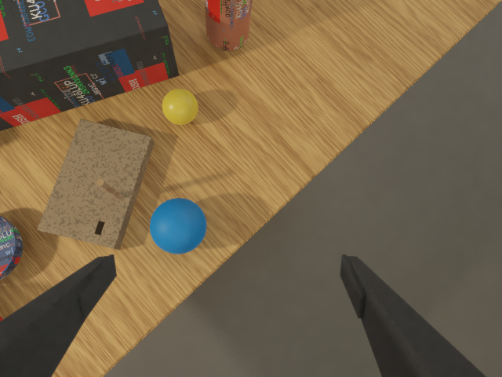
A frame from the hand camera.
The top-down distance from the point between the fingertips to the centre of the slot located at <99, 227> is 13.5cm.
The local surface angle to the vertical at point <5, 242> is 90°.
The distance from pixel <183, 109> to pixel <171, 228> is 13.3cm.
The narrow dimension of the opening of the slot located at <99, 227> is 0.6cm.
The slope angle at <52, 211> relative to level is 0°.
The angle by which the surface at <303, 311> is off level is 0°.
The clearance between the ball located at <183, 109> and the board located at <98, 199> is 2.7cm.
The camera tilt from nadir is 14°.
